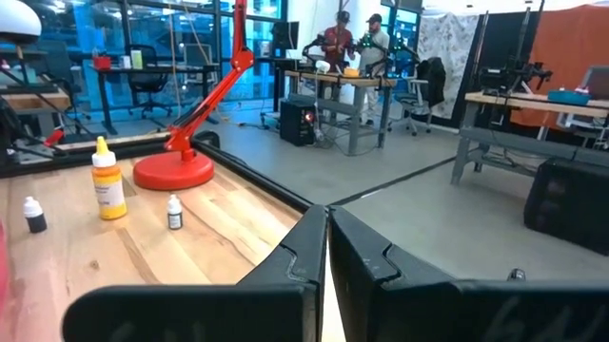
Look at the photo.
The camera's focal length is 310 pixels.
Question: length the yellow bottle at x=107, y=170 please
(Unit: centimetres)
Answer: around 12.0 cm

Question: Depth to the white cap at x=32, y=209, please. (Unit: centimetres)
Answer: That's 40.1 cm.

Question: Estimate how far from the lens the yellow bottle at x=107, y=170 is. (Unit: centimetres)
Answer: Looks like 42.7 cm.

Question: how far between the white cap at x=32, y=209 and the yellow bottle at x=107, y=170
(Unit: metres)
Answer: ~0.099 m

